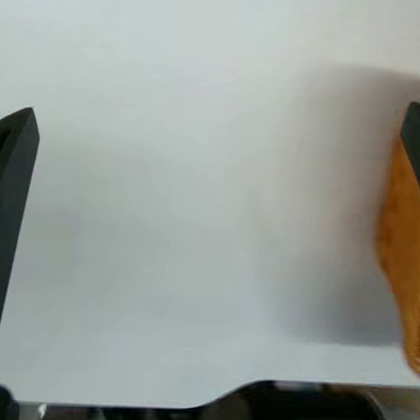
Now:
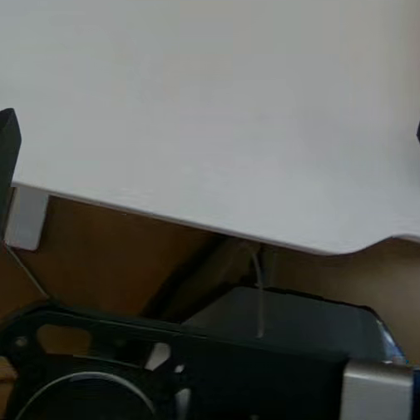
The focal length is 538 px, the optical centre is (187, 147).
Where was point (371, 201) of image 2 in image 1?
[229, 359]
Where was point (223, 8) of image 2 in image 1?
[78, 167]
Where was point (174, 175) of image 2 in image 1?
[18, 367]
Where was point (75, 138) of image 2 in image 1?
out of view
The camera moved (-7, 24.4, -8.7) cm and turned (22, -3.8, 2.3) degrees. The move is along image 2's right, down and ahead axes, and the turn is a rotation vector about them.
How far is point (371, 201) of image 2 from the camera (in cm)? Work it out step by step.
Match in image 1: (229, 359)
Lens distortion: small
Corrected for the turn = (229, 359) rotated by (-22, 3.8, -2.3) degrees = (299, 658)
Disparity in y = 658 - 201 = 457 px
Pixels from centre = 658 - 147 = 511 px
Depth = (focal length * move down - pixels from centre * move ahead) / disparity = (538 * 24.4 - 511 * (-8.7)) / 457 = (13127.2 - (-4445.7)) / 457 = 17572.9 / 457 = 38.5 cm
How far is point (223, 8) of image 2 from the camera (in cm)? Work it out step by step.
Match in image 1: (78, 167)
Lens distortion: small
Corrected for the turn = (78, 167) rotated by (-22, 3.8, -2.3) degrees = (112, 391)
Disparity in y = 391 - 8 = 383 px
Pixels from centre = 391 - 147 = 244 px
Depth = (focal length * move down - pixels from centre * move ahead) / disparity = (538 * 24.4 - 244 * (-8.7)) / 383 = (13127.2 - (-2122.8)) / 383 = 15250 / 383 = 39.8 cm
